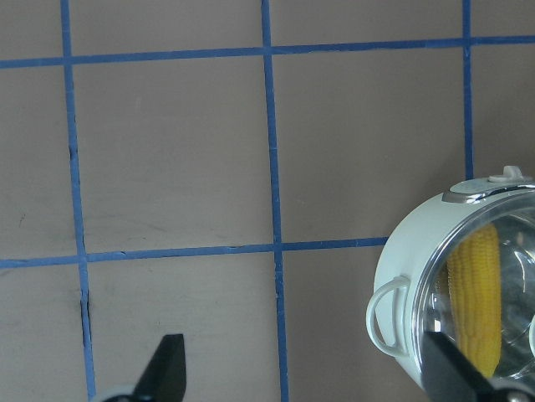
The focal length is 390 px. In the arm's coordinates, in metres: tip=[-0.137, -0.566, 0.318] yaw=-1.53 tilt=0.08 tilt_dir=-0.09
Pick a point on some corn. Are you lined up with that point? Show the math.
Corn: pixel (474, 282)
Going straight down, the gripper lands at: (277, 240)
Gap right in the picture ≈ 0.196 m
Gap up in the picture ≈ -0.033 m
Picture right, in the arm's axes = (cos(yaw), sin(yaw)) = (cos(-1.53), sin(-1.53)) = (0.041, -0.999)
Picture up, in the arm's axes = (-sin(yaw), cos(yaw)) = (0.999, 0.041)
Move = gap right × picture right + gap up × picture up = 0.196 × (0.041, -0.999) + (-0.033) × (0.999, 0.041) = (-0.025, -0.197) m
New position = tip + move = (-0.137, -0.566) + (-0.025, -0.197) = (-0.162, -0.763) m
Length of the move = √((-0.025)² + (-0.197)²) = 0.199 m
Lined up (within 0.02 m)? 0.199 ≥ 0.02, so no
